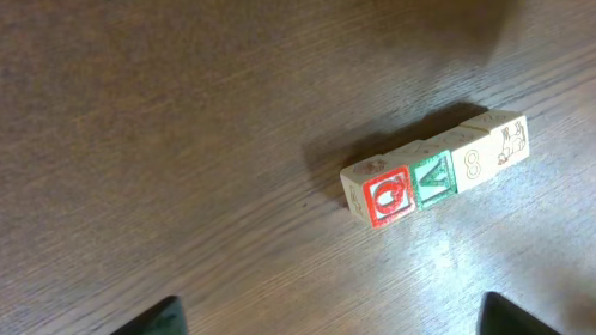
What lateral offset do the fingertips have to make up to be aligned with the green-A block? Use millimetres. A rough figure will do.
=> Right: 59mm
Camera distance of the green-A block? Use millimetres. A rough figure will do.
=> 230mm
